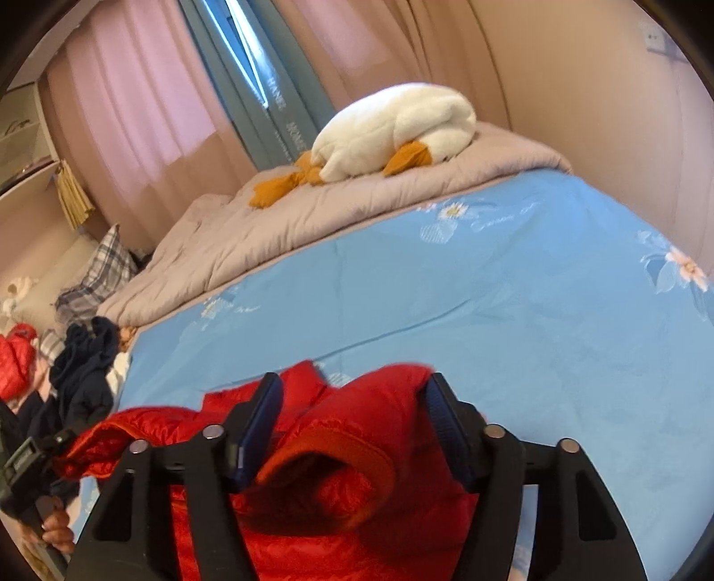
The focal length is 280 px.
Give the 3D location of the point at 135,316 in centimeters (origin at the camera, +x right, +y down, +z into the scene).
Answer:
(-74.4, 2.9, 71.4)

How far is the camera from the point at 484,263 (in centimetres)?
37.7

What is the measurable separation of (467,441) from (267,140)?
1.38 metres

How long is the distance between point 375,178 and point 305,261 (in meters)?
0.28

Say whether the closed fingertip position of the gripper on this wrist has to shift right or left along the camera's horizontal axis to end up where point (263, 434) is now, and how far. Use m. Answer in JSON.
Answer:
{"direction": "left", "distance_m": 0.034}

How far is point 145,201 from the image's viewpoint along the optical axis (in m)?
1.13

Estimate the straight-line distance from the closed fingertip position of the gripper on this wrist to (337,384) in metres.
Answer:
0.20

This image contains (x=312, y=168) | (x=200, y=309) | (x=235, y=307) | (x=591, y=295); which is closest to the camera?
(x=591, y=295)

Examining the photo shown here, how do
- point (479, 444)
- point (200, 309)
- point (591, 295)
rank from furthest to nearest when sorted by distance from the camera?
point (200, 309) → point (591, 295) → point (479, 444)

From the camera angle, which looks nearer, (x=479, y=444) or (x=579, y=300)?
(x=479, y=444)

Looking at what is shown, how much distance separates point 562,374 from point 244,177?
142.3 cm

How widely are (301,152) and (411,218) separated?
0.92 metres

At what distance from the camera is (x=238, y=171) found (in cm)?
115.6

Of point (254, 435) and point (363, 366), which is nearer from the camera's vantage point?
point (254, 435)

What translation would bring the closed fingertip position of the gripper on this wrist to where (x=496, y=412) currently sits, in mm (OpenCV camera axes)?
(134, 65, 99)

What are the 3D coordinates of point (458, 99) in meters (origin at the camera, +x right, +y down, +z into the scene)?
(0.260, -0.526, 0.517)

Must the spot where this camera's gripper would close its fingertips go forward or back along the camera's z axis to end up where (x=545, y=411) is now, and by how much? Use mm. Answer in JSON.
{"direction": "forward", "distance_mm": 75}

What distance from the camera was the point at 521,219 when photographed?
0.42 meters

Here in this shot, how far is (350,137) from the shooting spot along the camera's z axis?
0.62m

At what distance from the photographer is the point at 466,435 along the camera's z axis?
0.245ft

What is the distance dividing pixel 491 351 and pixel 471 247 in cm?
20.6

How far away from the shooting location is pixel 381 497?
0.273 ft

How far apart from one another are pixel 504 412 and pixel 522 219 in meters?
0.36

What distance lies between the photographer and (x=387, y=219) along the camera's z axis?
58.3 centimetres

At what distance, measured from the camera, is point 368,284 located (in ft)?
1.47

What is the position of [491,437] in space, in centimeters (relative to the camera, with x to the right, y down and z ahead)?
(4.2, 4.0, 7.1)

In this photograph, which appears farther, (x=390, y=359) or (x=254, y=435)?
(x=390, y=359)
